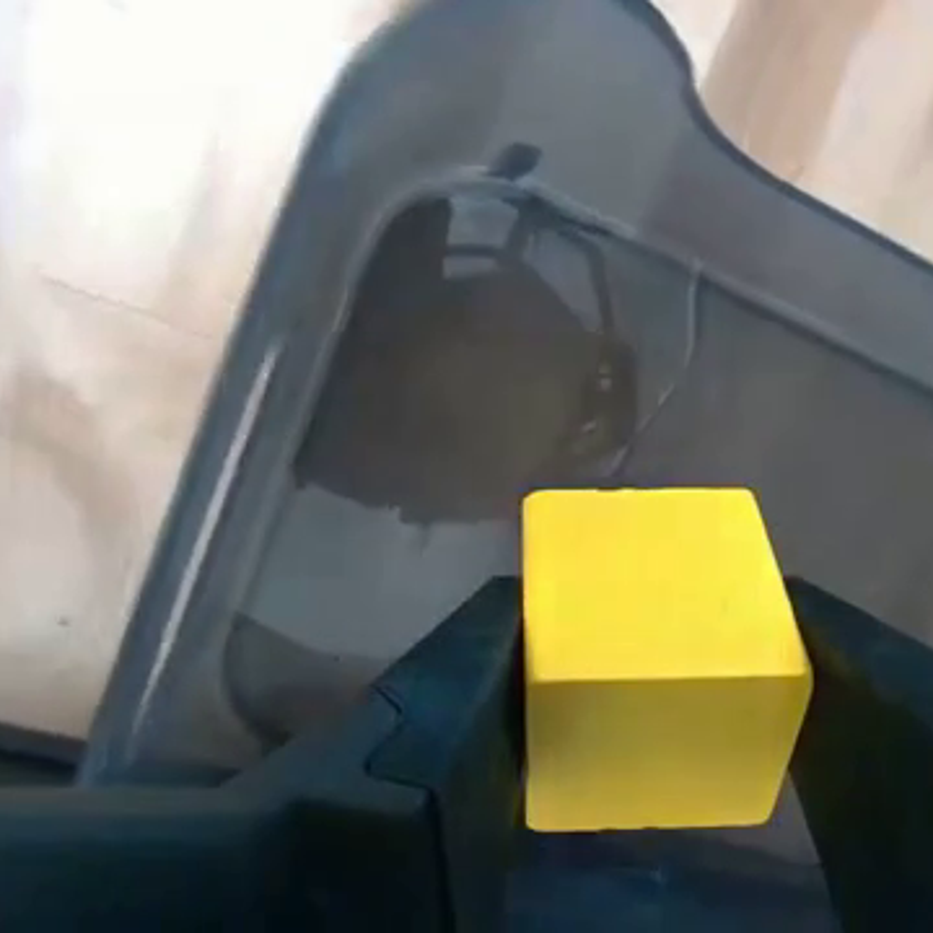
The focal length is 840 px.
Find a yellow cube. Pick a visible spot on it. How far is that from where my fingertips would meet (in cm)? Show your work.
Where the fingertips would meet: pixel (638, 621), depth ≈ 11.0 cm
Yellow cube: pixel (667, 659), depth ≈ 8.6 cm
Forward = object depth − fingertip depth = 8.6 − 11.0 = -2.4 cm
Right of the fingertips ≈ 0.1 cm
Down from the fingertips ≈ 0.0 cm
Total distance = √(forward² + right² + down²) = √((-2.4)² + 0.1² + 0.0²) = 2.4 cm
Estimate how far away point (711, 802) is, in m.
0.10
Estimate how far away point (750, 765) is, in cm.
9.2
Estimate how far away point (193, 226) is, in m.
0.14
